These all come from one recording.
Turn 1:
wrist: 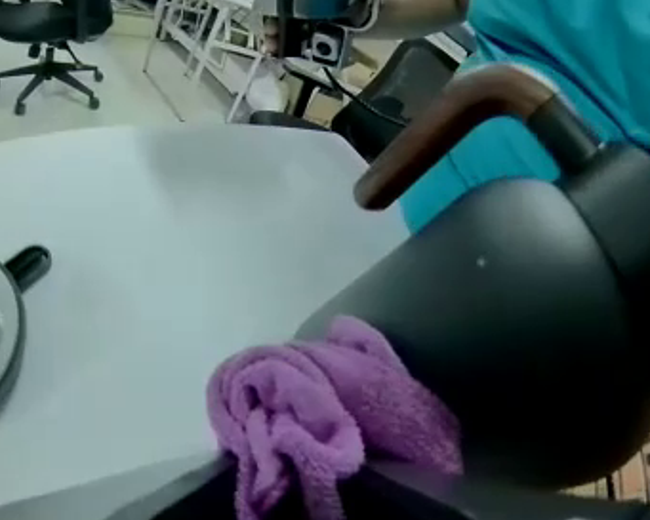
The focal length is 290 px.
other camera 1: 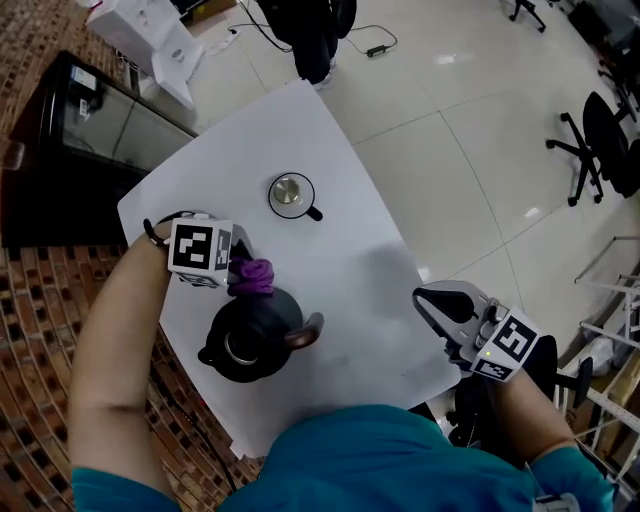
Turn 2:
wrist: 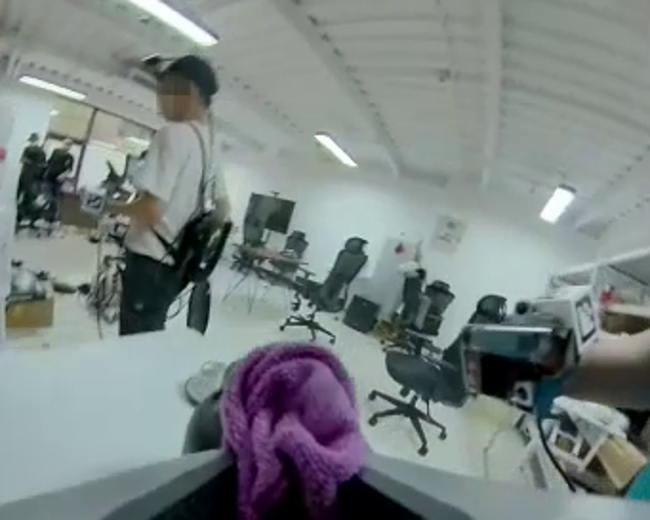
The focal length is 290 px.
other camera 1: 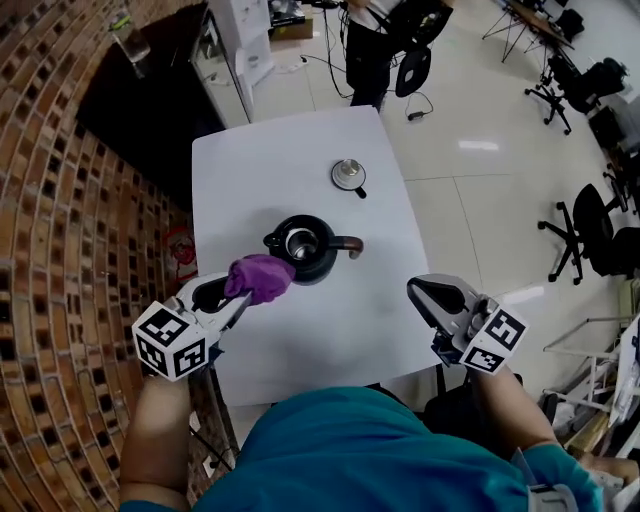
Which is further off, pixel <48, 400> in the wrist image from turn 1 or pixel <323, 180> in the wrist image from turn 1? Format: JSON {"value": "pixel <323, 180> in the wrist image from turn 1"}
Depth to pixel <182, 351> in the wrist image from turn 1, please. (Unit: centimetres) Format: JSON {"value_cm": 16}
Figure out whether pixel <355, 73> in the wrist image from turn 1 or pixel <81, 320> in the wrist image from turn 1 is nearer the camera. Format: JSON {"value": "pixel <81, 320> in the wrist image from turn 1"}
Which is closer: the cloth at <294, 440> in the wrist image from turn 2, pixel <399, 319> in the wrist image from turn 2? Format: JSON {"value": "cloth at <294, 440> in the wrist image from turn 2"}
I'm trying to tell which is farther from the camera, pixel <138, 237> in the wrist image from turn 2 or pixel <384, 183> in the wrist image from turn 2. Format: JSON {"value": "pixel <384, 183> in the wrist image from turn 2"}
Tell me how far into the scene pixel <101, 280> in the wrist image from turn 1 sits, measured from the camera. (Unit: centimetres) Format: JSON {"value_cm": 15}
